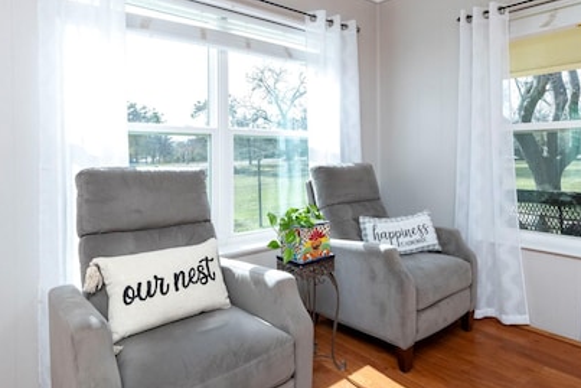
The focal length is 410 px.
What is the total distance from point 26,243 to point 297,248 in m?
1.21

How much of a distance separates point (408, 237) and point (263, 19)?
169 centimetres

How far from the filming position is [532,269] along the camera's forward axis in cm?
247

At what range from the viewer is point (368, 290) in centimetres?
225

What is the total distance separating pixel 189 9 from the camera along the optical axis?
235 cm

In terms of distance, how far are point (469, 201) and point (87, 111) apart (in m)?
2.30

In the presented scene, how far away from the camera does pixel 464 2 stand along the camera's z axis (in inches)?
105

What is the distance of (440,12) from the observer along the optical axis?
2.81 meters

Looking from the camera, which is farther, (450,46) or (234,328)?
(450,46)

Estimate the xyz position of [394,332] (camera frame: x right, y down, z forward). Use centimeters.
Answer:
(55, 71, 213)

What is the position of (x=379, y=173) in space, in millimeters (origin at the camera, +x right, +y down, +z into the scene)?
(781, -181, 3433)

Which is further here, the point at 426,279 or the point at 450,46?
the point at 450,46

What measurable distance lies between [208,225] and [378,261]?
2.94ft

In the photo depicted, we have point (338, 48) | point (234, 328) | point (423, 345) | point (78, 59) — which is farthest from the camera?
point (338, 48)

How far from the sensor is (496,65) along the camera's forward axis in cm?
245

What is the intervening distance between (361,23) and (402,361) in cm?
249

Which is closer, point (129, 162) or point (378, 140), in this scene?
point (129, 162)

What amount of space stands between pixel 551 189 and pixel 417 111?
110 cm

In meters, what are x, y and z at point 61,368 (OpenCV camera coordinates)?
(-0.75, 0.57, 1.48)

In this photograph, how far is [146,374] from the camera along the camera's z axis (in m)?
1.31

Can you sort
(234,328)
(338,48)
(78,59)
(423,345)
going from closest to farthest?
(234,328) < (78,59) < (423,345) < (338,48)

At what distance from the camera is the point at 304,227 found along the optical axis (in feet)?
6.81

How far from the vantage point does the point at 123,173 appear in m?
1.88
